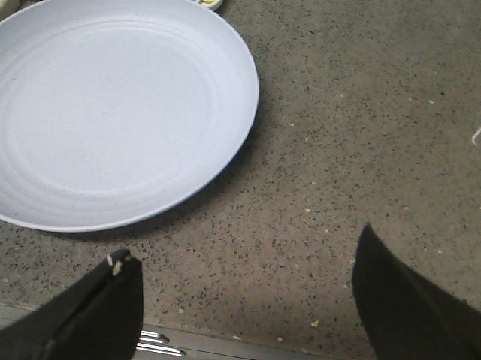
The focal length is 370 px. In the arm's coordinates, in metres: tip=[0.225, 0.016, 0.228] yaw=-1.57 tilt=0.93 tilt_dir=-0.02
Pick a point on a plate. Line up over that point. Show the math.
Plate: at (129, 97)
Where the gripper would land: (245, 335)
Error right in the picture ≈ -0.090 m
Error up in the picture ≈ 0.180 m
Picture right, in the arm's axes = (cos(yaw), sin(yaw)) = (cos(-1.57), sin(-1.57)) = (0.001, -1.000)
Picture up, in the arm's axes = (-sin(yaw), cos(yaw)) = (1.000, 0.001)
Move = error right × picture right + error up × picture up = -0.090 × (0.001, -1.000) + 0.180 × (1.000, 0.001) = (0.180, 0.090) m
Goal = tip + move = (0.225, 0.016) + (0.180, 0.090) = (0.405, 0.106) m
Distance to move = √(0.180² + 0.090²) = 0.201 m
Lined up before moving (within 0.02 m)? 0.201 ≥ 0.02, so no
